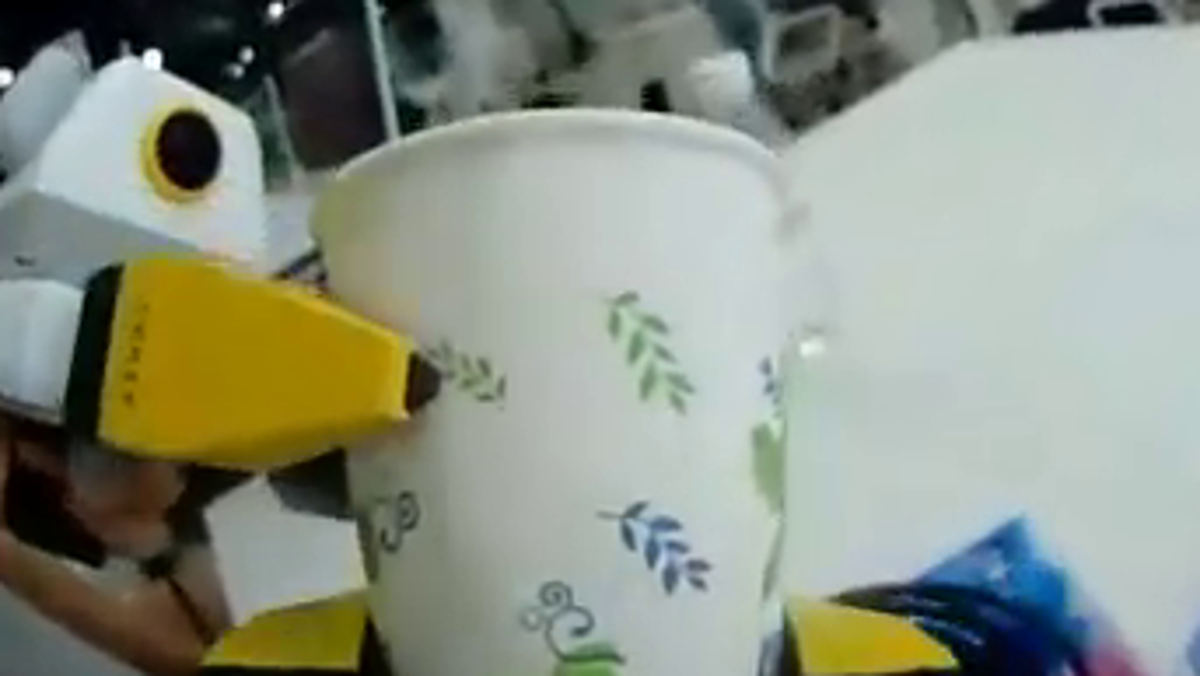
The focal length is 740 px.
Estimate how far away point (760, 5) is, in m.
3.294
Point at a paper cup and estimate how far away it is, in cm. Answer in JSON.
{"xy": [572, 523], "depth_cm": 7.6}
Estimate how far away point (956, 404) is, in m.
0.320
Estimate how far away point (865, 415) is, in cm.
34.4
